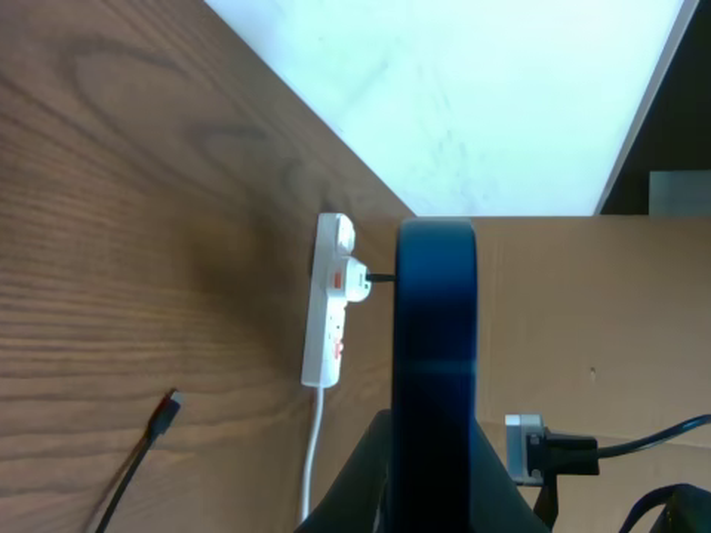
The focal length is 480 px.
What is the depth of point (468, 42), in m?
0.41
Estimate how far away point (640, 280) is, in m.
0.87
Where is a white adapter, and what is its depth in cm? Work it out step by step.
Pixel: (341, 286)
Edges: (330, 385), (347, 217)
Span in pixels = √((347 - 330)² + (385 - 217)²) = 169 px
Actual span ≈ 20.3 cm
Depth = focal length · actual span / span in pixels = 480 · 20.3 / 169 = 57.7 cm
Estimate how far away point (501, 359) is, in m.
0.92
